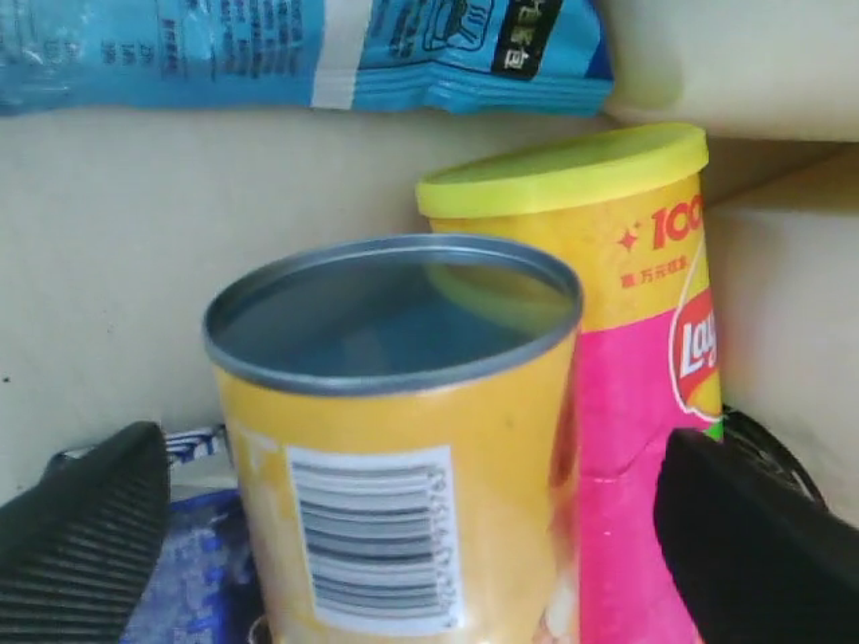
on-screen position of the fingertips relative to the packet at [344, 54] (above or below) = below
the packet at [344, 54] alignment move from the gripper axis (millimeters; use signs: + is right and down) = -18, -70
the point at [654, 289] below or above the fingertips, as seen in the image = above
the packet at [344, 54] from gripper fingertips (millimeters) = 94
